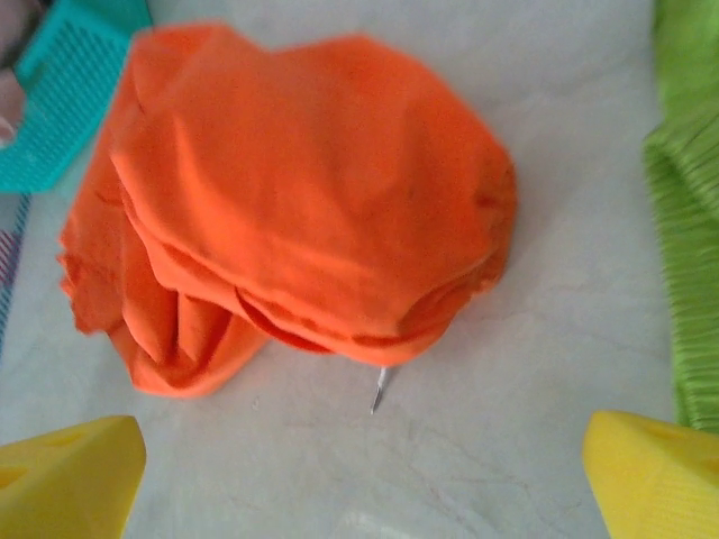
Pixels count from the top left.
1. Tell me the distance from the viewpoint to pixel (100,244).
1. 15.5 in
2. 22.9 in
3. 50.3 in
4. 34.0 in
1.
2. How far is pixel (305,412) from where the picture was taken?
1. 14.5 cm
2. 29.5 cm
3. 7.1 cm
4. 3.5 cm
2.
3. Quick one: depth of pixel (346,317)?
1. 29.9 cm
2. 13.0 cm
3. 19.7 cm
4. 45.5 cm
3.
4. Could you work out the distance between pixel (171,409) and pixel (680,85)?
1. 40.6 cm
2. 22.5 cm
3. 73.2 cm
1.
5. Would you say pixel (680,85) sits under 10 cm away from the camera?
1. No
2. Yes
1.
